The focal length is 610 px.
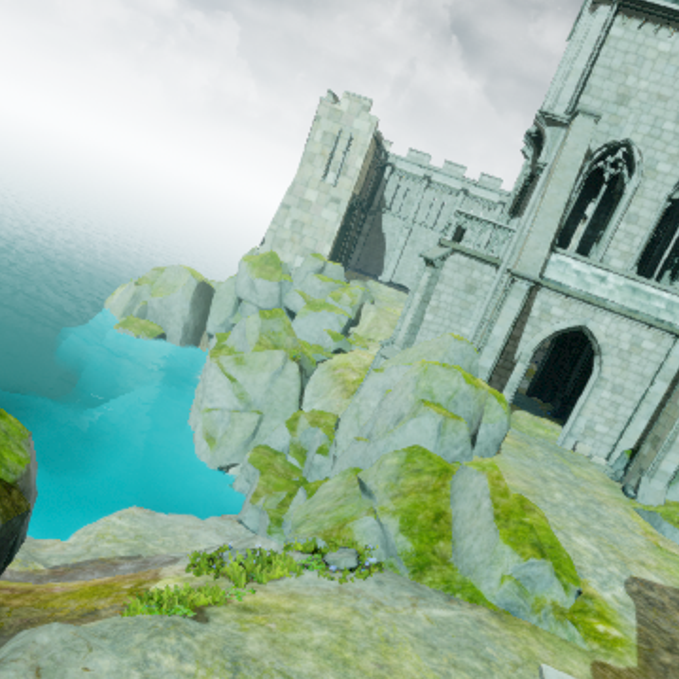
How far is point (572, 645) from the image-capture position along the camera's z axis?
33.0 feet

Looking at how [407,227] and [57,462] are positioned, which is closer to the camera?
[57,462]

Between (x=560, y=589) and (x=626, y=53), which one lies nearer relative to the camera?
(x=560, y=589)

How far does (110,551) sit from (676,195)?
24.2 metres

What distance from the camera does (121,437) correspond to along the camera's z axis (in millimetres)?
31595

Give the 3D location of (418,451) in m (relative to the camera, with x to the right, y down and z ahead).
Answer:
(1.94, 2.85, 15.03)

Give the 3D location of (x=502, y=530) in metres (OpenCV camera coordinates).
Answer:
(3.10, 3.71, 11.49)

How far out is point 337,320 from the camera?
4532 cm

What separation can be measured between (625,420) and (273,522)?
15194mm

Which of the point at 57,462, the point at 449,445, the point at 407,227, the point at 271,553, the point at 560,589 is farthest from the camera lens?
the point at 407,227

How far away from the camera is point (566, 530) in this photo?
15985 millimetres

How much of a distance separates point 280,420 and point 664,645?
2104cm

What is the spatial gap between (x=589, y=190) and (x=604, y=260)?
11.1 m

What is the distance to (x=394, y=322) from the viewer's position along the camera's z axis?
4649 cm

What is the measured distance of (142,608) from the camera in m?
7.61

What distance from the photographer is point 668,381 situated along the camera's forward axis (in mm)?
24580

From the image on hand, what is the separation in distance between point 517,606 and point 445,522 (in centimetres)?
241

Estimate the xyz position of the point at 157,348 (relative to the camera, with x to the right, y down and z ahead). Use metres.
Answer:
(-14.39, 0.93, 46.98)

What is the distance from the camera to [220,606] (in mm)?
8224

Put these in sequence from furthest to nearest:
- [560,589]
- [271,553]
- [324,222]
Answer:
1. [324,222]
2. [560,589]
3. [271,553]

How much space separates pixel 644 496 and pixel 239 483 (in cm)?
1649

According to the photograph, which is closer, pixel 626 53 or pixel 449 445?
pixel 449 445

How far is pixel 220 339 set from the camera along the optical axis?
3345 cm
